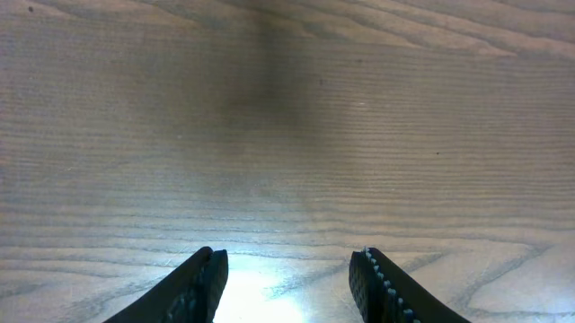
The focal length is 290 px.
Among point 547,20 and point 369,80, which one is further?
point 547,20

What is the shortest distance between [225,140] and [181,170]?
1.48 inches

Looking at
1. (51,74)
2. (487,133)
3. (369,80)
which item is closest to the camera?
(51,74)

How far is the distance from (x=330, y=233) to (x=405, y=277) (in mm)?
159

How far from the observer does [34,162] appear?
189 millimetres

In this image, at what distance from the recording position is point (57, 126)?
19.3cm

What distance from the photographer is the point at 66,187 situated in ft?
0.631

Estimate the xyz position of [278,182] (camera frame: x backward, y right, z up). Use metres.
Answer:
(-0.222, -0.008, -0.016)

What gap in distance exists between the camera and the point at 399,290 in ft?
0.221

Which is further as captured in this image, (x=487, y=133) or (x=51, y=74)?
(x=487, y=133)

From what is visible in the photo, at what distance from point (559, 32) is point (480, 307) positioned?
275 millimetres

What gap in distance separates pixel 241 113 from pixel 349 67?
3.76 inches

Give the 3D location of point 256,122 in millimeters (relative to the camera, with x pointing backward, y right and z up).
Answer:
(-220, -25, 30)

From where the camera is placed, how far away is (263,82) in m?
0.222

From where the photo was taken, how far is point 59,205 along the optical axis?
19.1 centimetres

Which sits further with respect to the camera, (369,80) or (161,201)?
(369,80)

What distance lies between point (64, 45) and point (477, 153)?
13.20 inches

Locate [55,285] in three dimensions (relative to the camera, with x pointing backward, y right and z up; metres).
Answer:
(-0.189, -0.154, -0.081)

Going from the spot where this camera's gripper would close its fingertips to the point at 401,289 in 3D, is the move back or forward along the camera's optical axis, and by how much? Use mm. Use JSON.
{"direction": "back", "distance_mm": 28}

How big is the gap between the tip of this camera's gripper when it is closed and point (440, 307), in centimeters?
4.8

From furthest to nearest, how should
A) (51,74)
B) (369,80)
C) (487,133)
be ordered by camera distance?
(487,133), (369,80), (51,74)

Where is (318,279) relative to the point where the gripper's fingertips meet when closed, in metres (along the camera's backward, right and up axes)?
(-0.130, 0.023, -0.057)

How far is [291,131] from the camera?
0.740 feet

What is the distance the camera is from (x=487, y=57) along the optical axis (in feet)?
0.874

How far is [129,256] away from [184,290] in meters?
0.157

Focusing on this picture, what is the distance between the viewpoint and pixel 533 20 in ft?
0.914

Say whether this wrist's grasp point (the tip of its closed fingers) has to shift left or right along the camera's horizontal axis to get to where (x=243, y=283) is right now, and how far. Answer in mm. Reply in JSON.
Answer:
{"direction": "left", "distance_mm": 33}
